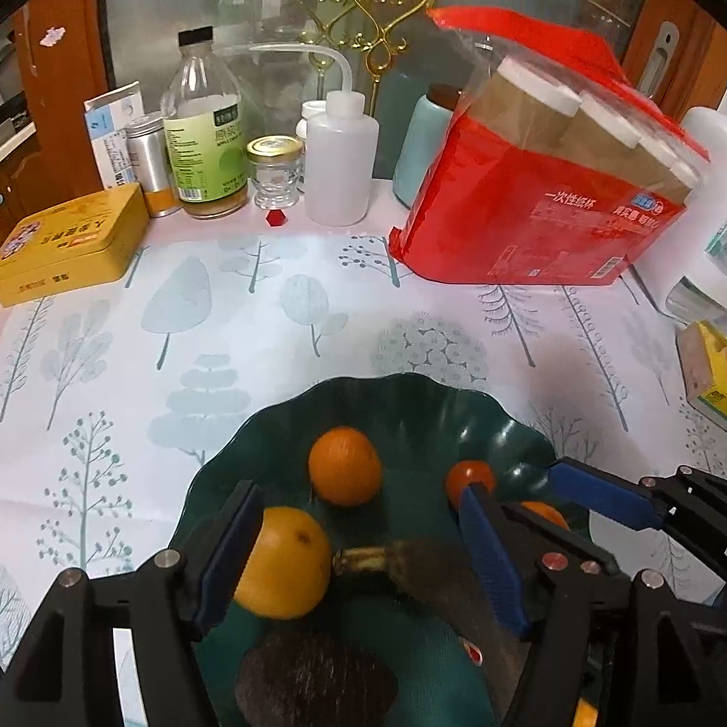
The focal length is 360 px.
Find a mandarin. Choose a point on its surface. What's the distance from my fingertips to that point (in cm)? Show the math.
Where the fingertips would meet: pixel (356, 490), depth ≈ 13.1 cm
Mandarin: pixel (344, 475), depth ≈ 16.8 cm
Forward = object depth − fingertip depth = 16.8 − 13.1 = 3.7 cm
Right of the fingertips ≈ -0.6 cm
Down from the fingertips ≈ 0.2 cm
Straight-line distance = √(forward² + right² + down²) = √(3.7² + (-0.6)² + 0.2²) = 3.8 cm
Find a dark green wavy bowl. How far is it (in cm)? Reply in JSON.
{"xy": [405, 387], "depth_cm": 20.7}
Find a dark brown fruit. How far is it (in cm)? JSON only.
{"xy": [315, 688], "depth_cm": 10.3}
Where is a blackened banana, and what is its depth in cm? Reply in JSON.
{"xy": [417, 571], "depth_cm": 15.2}
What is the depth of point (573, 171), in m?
0.167
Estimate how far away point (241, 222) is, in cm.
30.4
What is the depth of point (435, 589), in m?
0.148
